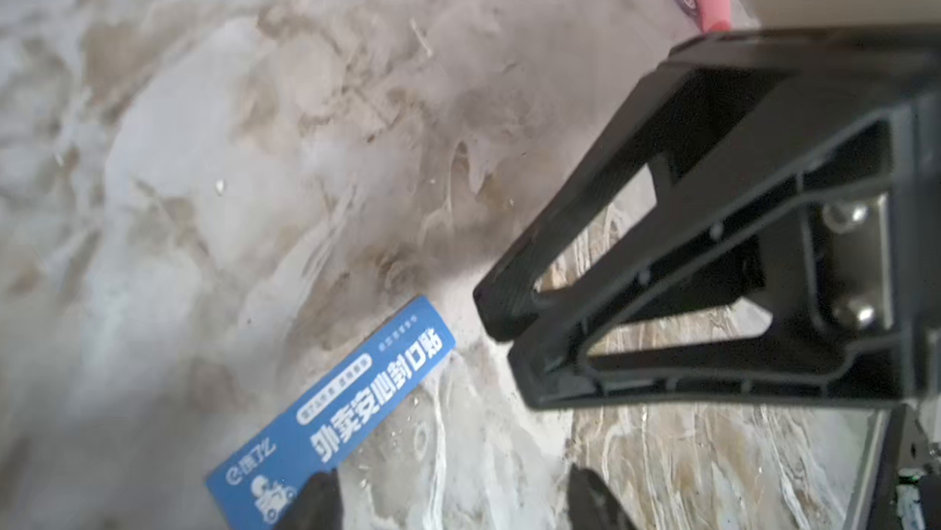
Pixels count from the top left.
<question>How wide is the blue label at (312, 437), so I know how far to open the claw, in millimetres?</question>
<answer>20 mm</answer>
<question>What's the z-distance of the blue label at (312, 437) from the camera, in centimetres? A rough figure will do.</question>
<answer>13 cm</answer>
